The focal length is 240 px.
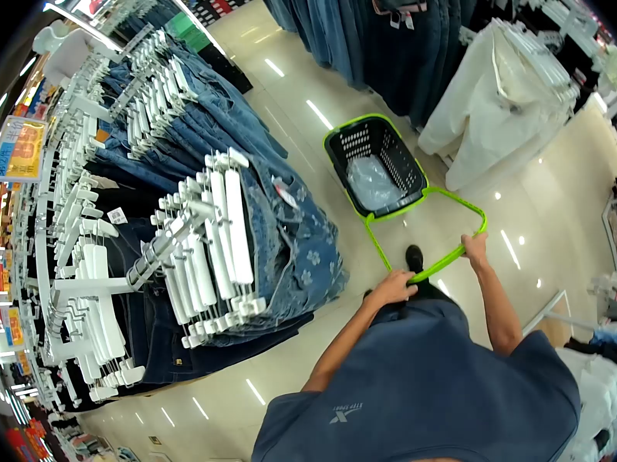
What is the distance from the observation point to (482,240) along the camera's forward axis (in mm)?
512

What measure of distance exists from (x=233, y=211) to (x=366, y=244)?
3.806 feet

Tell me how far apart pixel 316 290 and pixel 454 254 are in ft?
1.263

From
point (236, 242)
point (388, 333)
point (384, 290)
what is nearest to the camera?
point (236, 242)

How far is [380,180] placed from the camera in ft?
4.868

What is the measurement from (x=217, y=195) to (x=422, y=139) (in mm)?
1351

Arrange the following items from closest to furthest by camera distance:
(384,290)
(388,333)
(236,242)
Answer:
(236,242), (388,333), (384,290)

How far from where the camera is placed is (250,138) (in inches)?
29.33

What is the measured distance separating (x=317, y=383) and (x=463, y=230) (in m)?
1.381

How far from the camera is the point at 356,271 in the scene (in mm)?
1483

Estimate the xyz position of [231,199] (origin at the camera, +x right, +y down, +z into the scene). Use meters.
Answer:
(-0.131, -0.056, 0.388)

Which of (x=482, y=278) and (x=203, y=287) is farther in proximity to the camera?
(x=482, y=278)

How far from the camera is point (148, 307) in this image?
13.77 inches

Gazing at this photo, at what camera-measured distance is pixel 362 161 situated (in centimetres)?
151.6

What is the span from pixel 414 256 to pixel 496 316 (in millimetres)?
988

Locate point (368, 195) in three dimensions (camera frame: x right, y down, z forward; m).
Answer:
(0.372, -0.228, 1.445)

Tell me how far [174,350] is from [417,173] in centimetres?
118.1

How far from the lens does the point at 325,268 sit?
0.628 meters

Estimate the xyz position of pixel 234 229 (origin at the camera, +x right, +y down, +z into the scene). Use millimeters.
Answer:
(-119, -4, 371)

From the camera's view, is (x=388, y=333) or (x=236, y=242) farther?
(x=388, y=333)

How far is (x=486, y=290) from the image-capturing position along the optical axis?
409mm

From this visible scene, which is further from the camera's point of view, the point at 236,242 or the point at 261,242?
the point at 261,242

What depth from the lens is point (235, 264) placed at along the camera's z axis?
360 mm
